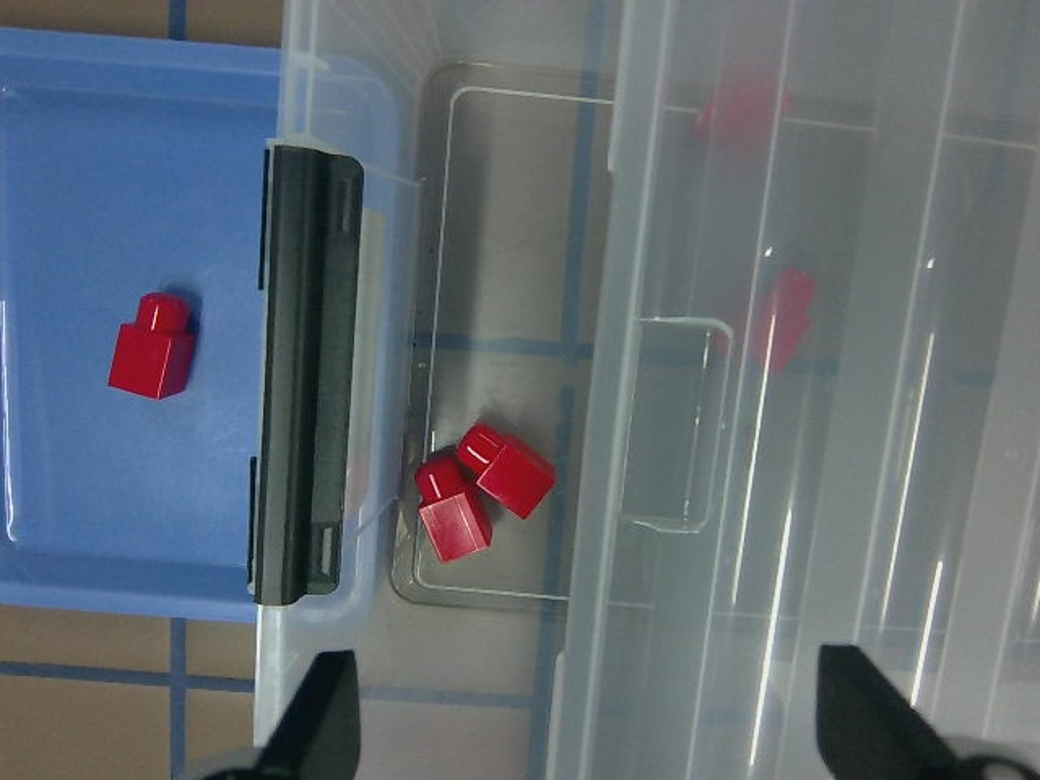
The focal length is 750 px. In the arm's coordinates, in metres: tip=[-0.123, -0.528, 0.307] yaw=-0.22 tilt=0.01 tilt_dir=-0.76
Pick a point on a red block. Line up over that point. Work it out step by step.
Red block: pixel (514, 475)
Where the gripper would land: (542, 426)
Gap right in the image ≈ -0.018 m
Gap up in the image ≈ -0.022 m
Image right, in the arm's axes = (cos(yaw), sin(yaw)) = (cos(-0.22), sin(-0.22)) = (0.976, -0.218)
Image up, in the arm's axes = (-sin(yaw), cos(yaw)) = (0.218, 0.976)
Move = gap right × image right + gap up × image up = -0.018 × (0.976, -0.218) + (-0.022) × (0.218, 0.976) = (-0.022, -0.018) m
New position = tip + move = (-0.123, -0.528) + (-0.022, -0.018) = (-0.145, -0.546) m
Length of the move = √((-0.022)² + (-0.018)²) = 0.028 m
Already lined up (within 0.02 m)? 0.028 ≥ 0.02, so no
